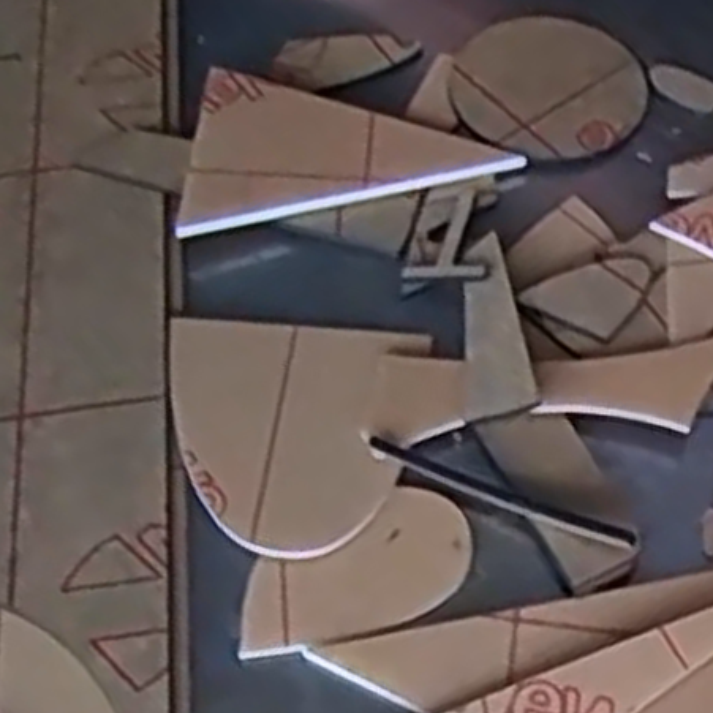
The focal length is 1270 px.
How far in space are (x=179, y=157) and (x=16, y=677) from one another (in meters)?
0.182

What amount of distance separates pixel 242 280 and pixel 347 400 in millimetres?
74

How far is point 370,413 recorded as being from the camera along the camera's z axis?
0.385 metres

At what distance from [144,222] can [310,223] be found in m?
0.056

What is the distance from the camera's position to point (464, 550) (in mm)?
364

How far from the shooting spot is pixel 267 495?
373 millimetres

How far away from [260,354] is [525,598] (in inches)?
4.46

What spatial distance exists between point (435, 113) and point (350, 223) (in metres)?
0.058

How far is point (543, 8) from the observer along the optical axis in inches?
19.14

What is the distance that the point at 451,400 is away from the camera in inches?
14.94

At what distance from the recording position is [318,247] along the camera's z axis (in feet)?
1.407

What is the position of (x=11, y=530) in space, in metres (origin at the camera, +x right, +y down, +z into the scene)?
(-0.098, 0.049, 0.375)

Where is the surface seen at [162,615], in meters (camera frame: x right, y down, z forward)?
(-0.052, 0.070, 0.357)

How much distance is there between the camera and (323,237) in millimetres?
429

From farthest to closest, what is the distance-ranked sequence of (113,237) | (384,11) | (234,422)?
(384,11) → (113,237) → (234,422)

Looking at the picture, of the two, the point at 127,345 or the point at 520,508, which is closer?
the point at 520,508

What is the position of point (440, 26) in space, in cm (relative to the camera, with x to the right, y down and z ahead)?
(3.3, -12.9, 48.6)

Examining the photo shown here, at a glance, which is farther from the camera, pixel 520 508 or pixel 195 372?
pixel 195 372

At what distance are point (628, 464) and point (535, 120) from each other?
13.6cm

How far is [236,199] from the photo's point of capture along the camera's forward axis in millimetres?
429

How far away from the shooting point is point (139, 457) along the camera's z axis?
0.383 meters

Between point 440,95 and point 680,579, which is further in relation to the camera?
point 440,95

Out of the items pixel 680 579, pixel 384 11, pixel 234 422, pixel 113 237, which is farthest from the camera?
pixel 384 11
